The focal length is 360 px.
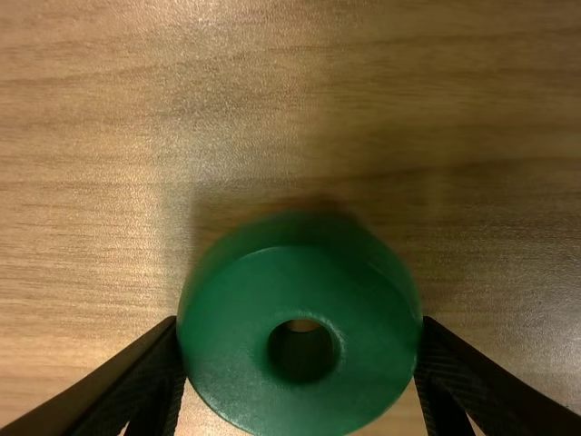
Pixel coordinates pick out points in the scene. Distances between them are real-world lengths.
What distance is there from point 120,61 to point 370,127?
0.058 m

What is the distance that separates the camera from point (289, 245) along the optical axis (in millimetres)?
70

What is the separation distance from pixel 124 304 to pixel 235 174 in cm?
4.9

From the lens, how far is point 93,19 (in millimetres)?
75

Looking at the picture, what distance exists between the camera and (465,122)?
8.1 centimetres

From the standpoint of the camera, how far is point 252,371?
0.255 feet

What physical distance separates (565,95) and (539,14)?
18mm

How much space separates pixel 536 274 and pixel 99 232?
11.5 cm

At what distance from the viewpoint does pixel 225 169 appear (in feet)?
0.278

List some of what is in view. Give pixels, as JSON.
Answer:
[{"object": "dark green ring", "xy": [226, 349]}]

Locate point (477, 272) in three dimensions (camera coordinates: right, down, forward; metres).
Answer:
(0.049, 0.015, 0.093)

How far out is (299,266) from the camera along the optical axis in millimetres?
70

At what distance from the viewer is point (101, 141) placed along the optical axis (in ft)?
0.272

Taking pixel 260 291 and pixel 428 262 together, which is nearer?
pixel 260 291

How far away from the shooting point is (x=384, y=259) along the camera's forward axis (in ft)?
0.249

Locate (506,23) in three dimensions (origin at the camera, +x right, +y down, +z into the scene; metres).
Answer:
(0.045, -0.041, 0.074)

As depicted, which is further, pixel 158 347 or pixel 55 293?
pixel 55 293
